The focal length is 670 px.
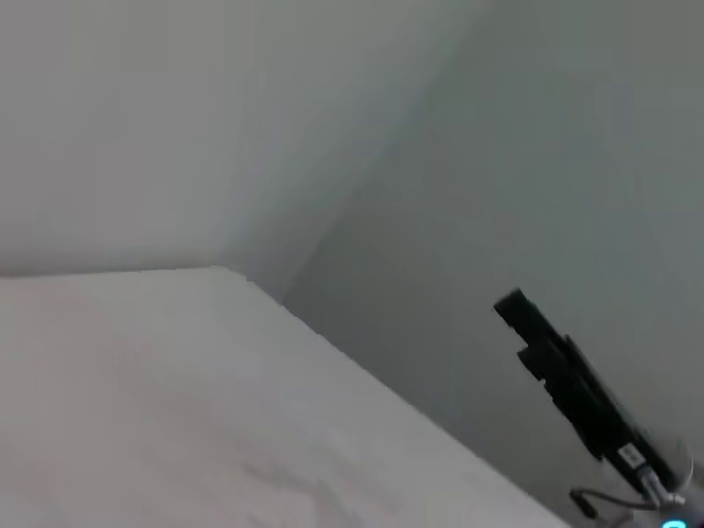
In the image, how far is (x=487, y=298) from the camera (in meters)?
1.024

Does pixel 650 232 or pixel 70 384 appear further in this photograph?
pixel 650 232

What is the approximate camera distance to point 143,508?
14.68 inches

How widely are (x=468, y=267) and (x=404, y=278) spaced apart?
0.099m

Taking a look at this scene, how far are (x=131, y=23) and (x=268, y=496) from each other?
12.97 inches

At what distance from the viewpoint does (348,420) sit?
2.111ft

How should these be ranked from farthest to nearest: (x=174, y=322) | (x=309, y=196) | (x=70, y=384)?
(x=309, y=196) → (x=174, y=322) → (x=70, y=384)

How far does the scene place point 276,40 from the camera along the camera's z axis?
1.952 feet

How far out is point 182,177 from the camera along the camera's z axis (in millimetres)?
619

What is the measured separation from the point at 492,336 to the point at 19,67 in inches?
31.03

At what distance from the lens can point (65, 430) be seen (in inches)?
15.35

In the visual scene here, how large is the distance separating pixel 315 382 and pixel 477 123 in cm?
51.1

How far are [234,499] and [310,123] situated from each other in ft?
1.493

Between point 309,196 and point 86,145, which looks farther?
point 309,196

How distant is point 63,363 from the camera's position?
17.61 inches

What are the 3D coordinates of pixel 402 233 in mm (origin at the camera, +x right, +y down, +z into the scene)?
(89, -52, 1039)

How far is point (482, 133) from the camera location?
39.19 inches

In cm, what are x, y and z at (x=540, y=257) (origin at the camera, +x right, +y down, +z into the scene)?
(29.1, -1.3, 99.8)

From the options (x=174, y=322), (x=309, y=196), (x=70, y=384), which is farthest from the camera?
(x=309, y=196)

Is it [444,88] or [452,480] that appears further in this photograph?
[444,88]

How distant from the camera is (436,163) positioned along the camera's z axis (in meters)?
1.015

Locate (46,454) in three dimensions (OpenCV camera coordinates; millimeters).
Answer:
(-160, 101, 364)

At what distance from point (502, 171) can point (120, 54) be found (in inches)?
26.03
